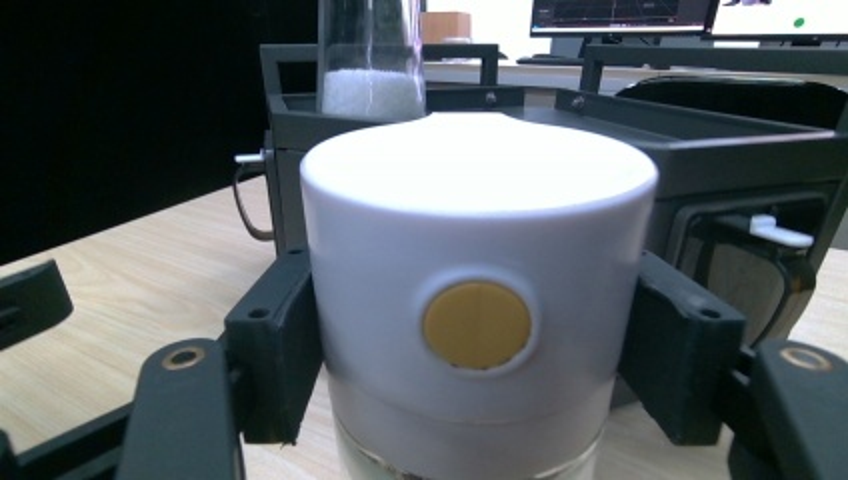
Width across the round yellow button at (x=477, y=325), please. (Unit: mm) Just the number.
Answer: 16
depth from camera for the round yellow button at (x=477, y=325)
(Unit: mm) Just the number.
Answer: 63
